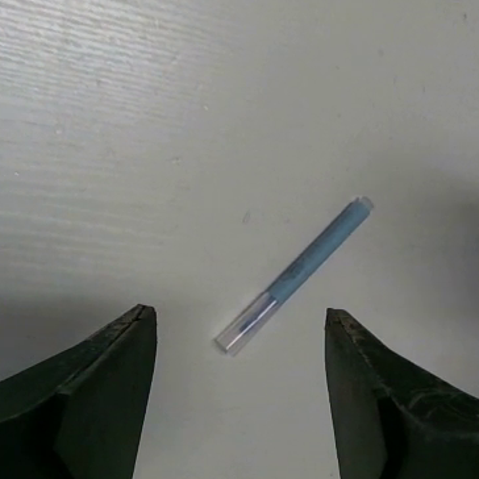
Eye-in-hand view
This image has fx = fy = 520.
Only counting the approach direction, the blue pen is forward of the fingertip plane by 8 cm.
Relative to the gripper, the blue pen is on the right.
